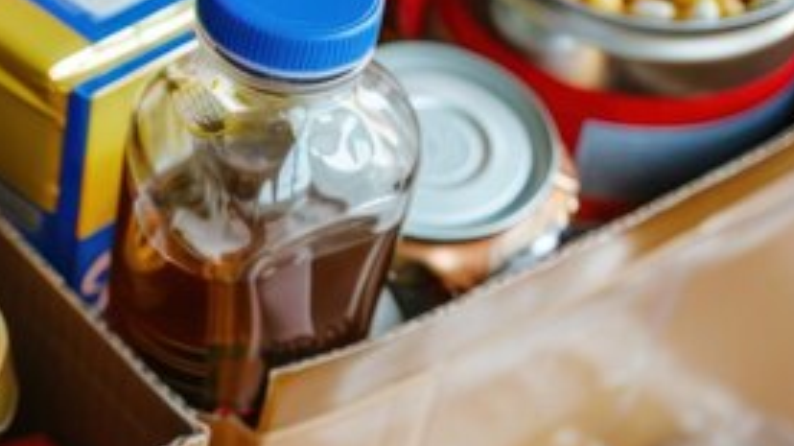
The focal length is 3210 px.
range the blue bottle cap at pixel (291, 4) to the canned food tin at pixel (478, 168): 143 mm
the canned food tin at pixel (478, 168) camera range: 1026 mm
range the point at (41, 280) to the glass bottle at pixel (263, 171): 86 mm
distance the point at (717, 105) to the point at (444, 105): 89 mm
